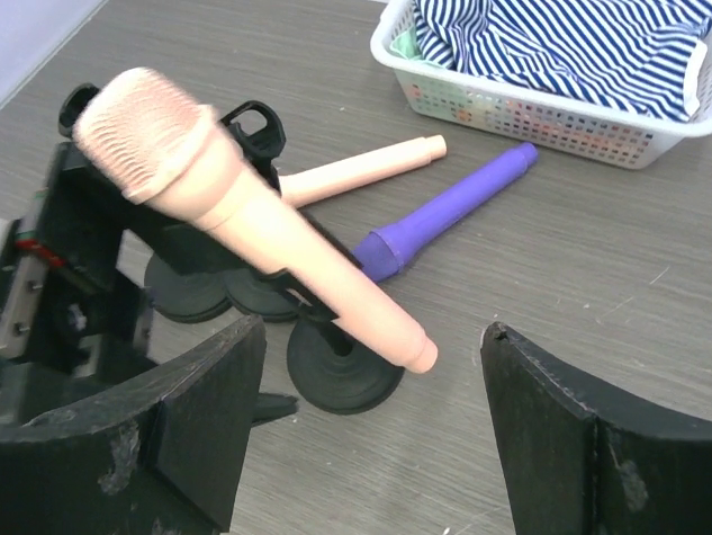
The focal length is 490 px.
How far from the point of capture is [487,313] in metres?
0.46

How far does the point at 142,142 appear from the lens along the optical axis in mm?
186

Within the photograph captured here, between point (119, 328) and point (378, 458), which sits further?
point (378, 458)

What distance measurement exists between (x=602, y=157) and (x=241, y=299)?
1.326 ft

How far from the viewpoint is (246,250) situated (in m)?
0.23

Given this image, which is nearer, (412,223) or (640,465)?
(640,465)

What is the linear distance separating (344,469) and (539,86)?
40.5 centimetres

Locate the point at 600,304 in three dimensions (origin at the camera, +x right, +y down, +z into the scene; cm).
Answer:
(23.3, 3.5, 45.1)

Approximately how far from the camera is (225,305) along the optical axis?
0.50 m

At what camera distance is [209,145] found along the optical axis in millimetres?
198

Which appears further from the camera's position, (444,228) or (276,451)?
(444,228)

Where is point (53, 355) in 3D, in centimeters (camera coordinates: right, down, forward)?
(-13.2, 3.9, 21.8)

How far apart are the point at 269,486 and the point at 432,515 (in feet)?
0.46

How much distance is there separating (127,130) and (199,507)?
0.462 feet

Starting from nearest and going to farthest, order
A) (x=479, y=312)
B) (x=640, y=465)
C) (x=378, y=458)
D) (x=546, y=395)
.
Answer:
(x=640, y=465) < (x=546, y=395) < (x=378, y=458) < (x=479, y=312)

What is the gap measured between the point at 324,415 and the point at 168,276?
8.59 inches

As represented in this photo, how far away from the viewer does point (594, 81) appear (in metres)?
0.51

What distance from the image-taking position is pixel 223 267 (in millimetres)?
298

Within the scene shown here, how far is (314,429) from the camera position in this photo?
436 millimetres

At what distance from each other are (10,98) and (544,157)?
0.73m

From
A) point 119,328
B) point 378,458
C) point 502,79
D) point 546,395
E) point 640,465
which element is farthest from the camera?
point 502,79

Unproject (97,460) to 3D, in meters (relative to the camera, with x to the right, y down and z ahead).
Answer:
(-0.034, 0.025, 0.065)

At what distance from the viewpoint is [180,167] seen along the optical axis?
0.19m
